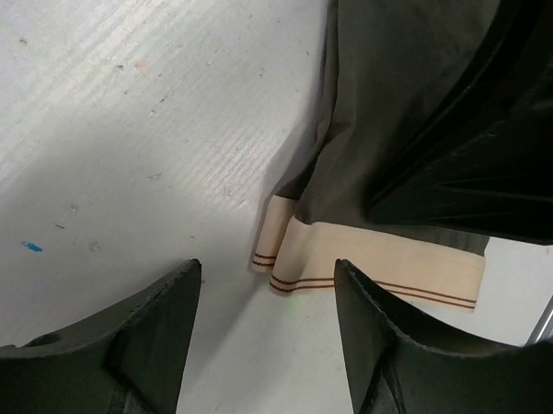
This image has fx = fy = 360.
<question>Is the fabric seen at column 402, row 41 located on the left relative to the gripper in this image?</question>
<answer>nope</answer>
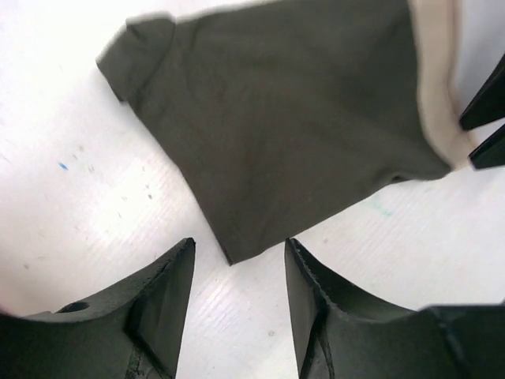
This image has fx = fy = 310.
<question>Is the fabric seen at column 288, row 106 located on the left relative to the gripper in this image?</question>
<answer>nope</answer>
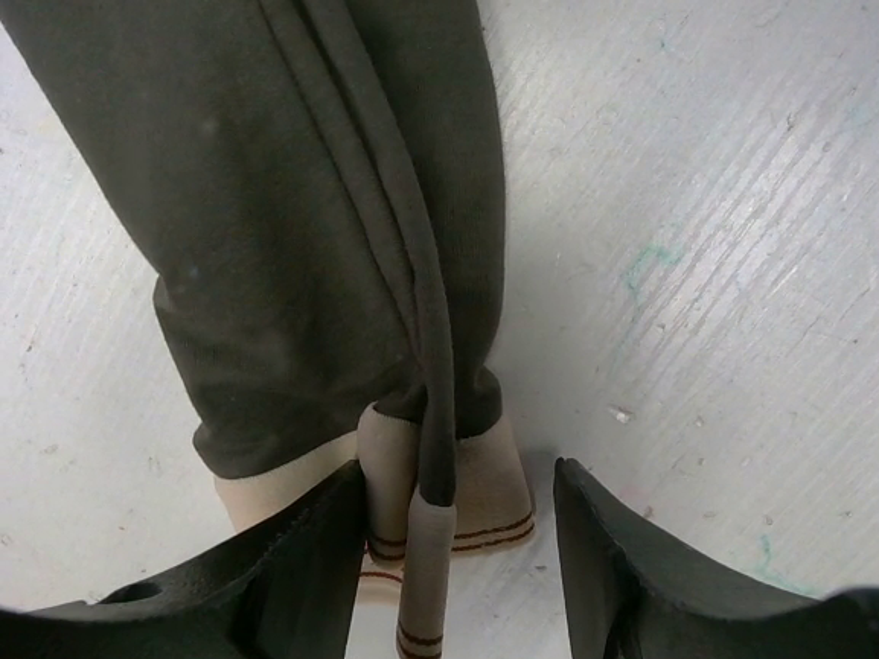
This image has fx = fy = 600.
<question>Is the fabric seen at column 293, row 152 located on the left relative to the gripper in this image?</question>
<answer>yep</answer>
